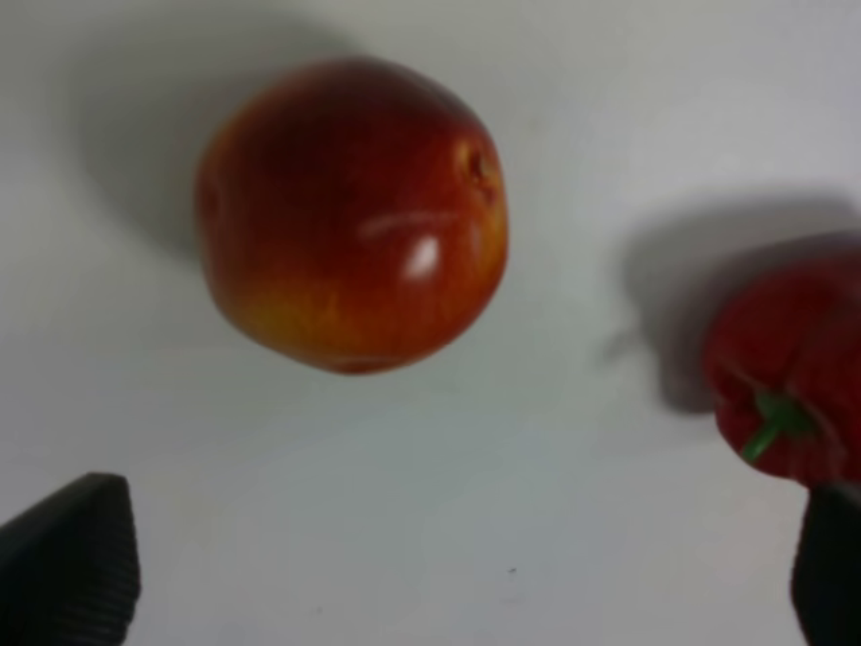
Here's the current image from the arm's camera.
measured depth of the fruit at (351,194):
15.6 cm
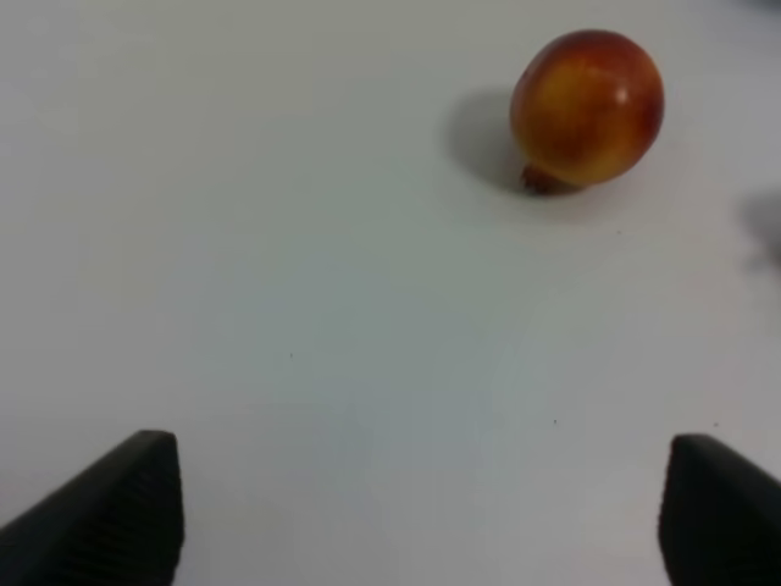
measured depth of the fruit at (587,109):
35.9 cm
